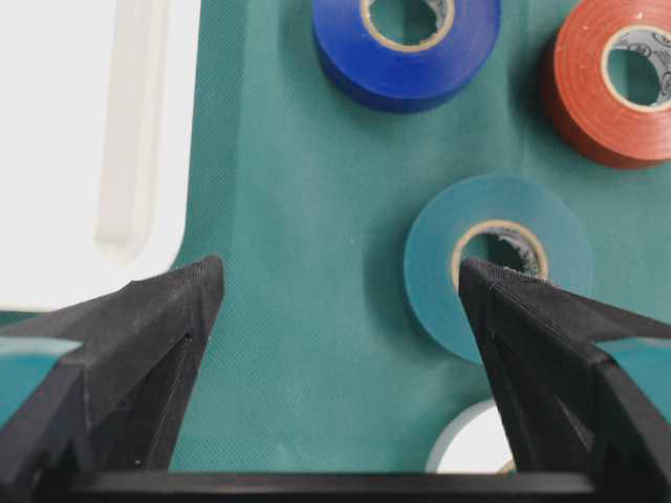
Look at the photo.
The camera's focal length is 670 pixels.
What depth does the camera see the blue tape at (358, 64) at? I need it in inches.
Roughly 10.2 inches.

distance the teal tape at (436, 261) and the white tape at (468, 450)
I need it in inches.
It comes to 2.7 inches.

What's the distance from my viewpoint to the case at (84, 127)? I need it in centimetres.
About 26.5 centimetres.

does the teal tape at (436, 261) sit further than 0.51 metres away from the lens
Nope.

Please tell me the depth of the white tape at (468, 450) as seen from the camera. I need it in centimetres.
Looks like 24.2 centimetres.

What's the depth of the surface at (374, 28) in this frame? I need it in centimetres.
Its depth is about 26.1 centimetres.

